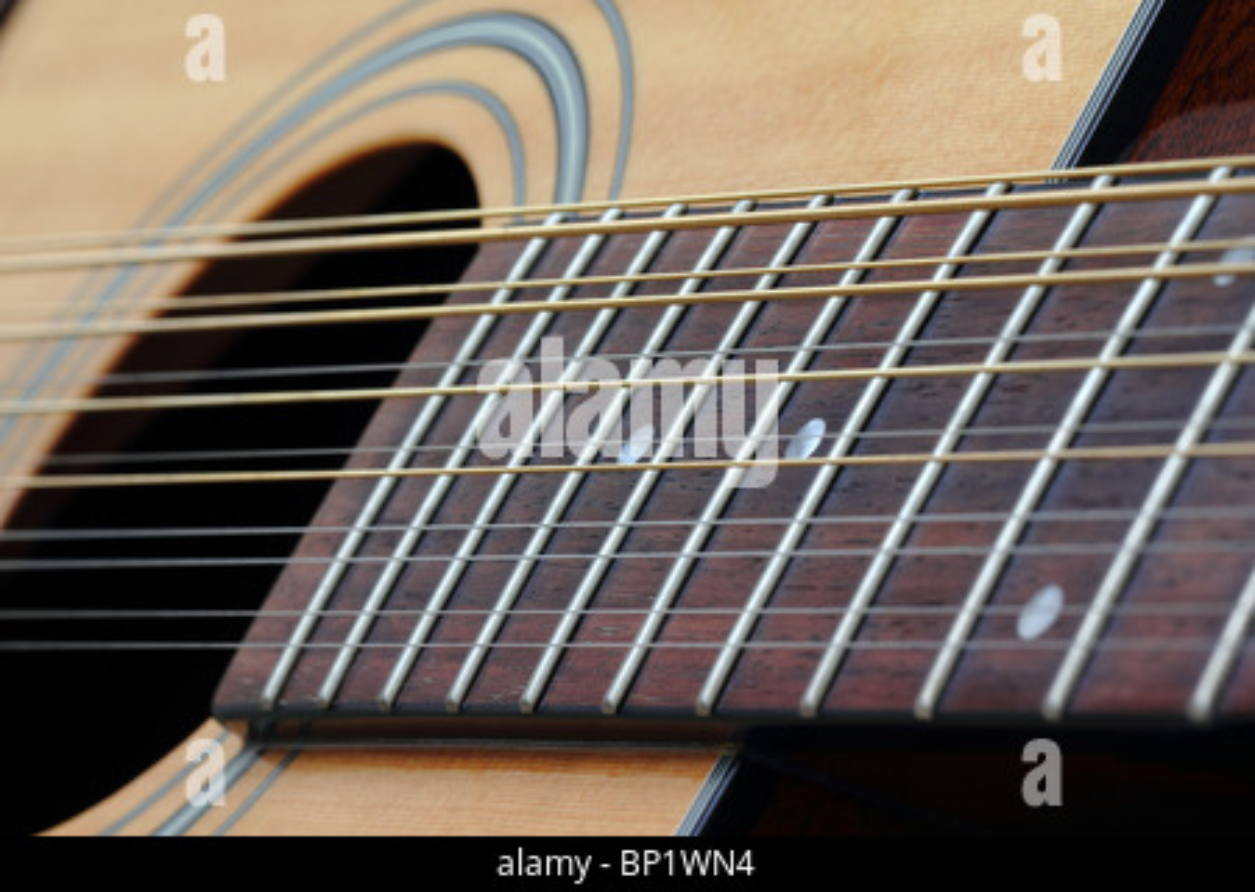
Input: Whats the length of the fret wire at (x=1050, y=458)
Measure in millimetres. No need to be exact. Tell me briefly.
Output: The estimate for the length of the fret wire at (x=1050, y=458) is 50 mm.
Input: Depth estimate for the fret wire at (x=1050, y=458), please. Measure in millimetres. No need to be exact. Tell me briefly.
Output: The camera is separated from the fret wire at (x=1050, y=458) by 217 mm.
